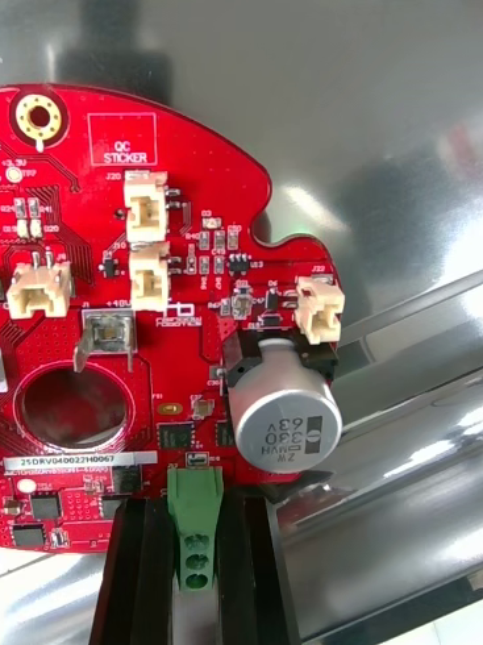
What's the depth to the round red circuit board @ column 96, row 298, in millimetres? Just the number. 87
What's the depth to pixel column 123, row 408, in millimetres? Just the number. 100
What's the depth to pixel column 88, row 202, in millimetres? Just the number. 79
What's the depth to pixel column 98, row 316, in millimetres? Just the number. 88
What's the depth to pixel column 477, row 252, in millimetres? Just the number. 117
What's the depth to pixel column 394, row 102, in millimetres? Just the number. 98
